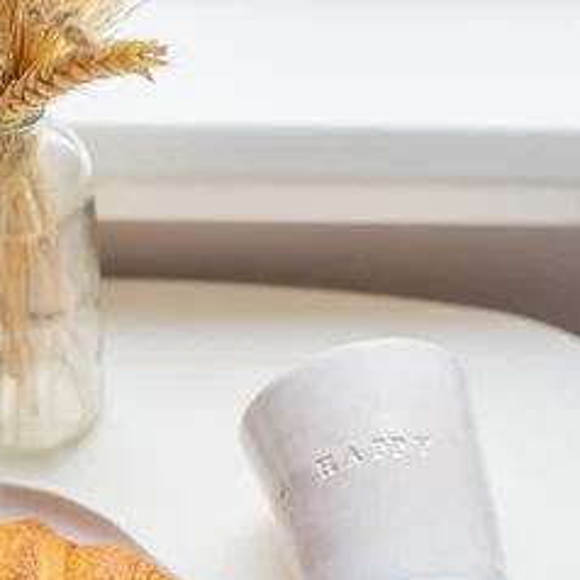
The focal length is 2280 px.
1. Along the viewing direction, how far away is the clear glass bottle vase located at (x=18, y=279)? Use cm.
74.1 centimetres
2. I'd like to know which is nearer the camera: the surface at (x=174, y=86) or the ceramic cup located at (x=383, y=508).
the ceramic cup located at (x=383, y=508)
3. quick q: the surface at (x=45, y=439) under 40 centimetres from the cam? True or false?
false
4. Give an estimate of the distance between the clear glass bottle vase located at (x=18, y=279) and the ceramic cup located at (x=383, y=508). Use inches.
5.8 inches
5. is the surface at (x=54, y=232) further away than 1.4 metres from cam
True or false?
false
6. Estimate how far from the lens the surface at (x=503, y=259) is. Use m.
0.888 metres
